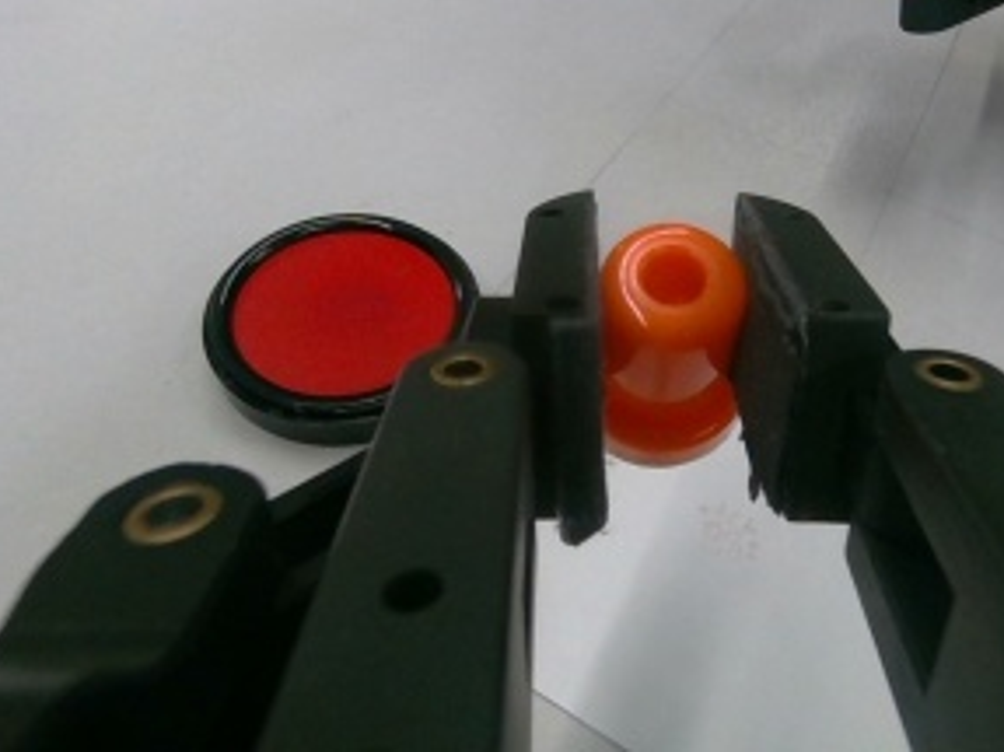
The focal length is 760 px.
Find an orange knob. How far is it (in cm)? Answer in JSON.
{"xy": [669, 271], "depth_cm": 9.7}
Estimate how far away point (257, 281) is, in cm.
19.8
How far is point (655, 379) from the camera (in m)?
0.098
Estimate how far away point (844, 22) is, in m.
0.353
